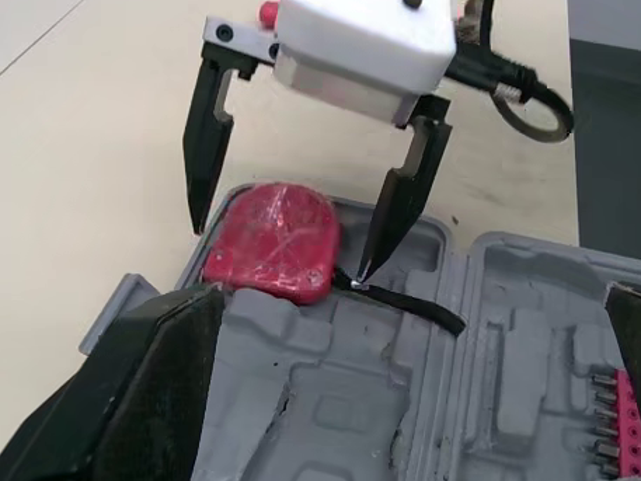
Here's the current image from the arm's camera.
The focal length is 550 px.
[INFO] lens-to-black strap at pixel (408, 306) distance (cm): 24.7
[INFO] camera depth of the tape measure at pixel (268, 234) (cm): 27.0
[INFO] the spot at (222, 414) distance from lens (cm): 22.5
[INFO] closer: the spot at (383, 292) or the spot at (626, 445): spot at (626, 445)
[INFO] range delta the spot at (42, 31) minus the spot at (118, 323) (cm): 36.6
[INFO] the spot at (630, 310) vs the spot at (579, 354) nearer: spot at (630, 310)
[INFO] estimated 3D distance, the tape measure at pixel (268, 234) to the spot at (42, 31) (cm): 30.1
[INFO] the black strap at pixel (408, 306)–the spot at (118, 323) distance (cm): 18.3
